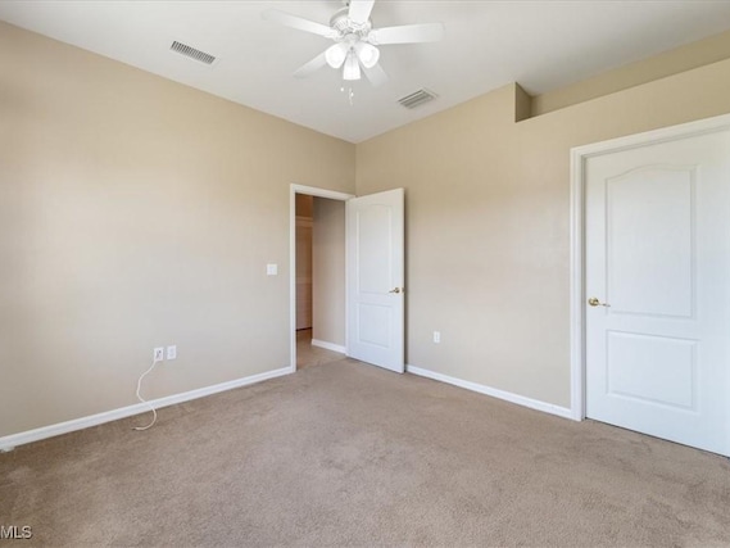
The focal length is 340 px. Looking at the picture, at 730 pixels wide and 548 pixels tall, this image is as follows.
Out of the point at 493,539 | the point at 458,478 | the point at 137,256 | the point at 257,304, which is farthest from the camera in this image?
the point at 257,304

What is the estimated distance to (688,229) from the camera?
7.62ft

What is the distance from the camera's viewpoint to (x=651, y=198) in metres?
2.46

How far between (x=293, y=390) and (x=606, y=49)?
385 centimetres

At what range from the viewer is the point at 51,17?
2.14 meters

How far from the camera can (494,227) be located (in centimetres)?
319

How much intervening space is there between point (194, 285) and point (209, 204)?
775mm

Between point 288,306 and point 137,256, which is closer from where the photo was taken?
point 137,256

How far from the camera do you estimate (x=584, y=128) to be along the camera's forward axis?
2.68m

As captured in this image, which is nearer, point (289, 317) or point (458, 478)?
point (458, 478)

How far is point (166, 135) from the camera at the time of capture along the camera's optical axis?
2858 mm

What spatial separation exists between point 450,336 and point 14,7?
417 cm

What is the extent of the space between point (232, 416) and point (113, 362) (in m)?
1.03

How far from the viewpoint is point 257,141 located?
347cm

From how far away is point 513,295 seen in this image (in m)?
3.08

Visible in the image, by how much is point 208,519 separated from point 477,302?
8.85ft

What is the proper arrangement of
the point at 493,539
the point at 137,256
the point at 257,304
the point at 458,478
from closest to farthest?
the point at 493,539 < the point at 458,478 < the point at 137,256 < the point at 257,304

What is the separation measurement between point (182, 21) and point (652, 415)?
426 centimetres

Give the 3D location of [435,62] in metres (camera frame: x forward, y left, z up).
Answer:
(2.70, -0.56, 1.69)

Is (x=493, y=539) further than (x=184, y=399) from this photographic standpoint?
No

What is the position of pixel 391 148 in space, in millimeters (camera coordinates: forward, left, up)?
(4068, -317, 1521)

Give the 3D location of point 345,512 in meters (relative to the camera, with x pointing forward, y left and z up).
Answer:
(1.67, 0.10, -1.19)

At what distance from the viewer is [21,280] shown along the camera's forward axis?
2200mm
